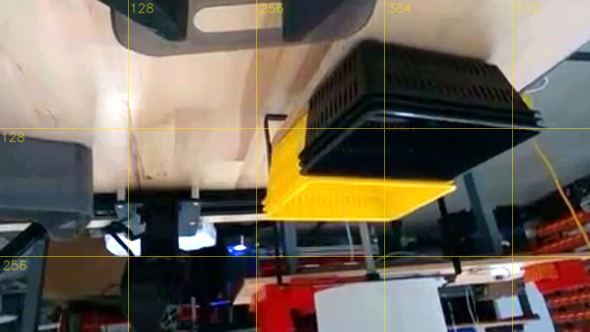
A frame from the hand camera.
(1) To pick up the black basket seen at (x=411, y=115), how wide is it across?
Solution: 176 mm
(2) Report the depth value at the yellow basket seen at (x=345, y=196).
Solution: 508 mm
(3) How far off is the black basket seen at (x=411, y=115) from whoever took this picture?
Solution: 309 mm
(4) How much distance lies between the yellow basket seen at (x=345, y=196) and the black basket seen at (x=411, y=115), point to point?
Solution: 220 mm
